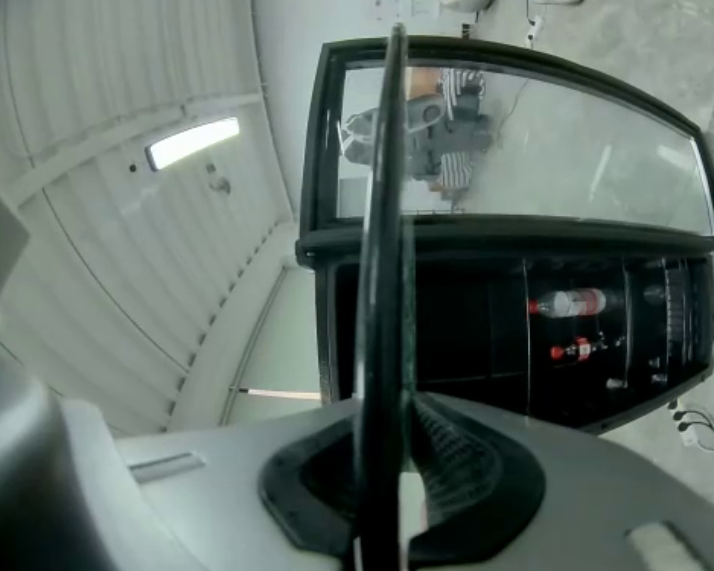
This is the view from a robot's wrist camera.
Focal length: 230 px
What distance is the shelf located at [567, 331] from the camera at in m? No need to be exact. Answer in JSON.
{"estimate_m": 0.4}
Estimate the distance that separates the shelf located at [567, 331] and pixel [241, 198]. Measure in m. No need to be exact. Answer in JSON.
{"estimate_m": 3.4}
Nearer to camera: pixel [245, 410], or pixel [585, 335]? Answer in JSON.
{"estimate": "pixel [585, 335]"}
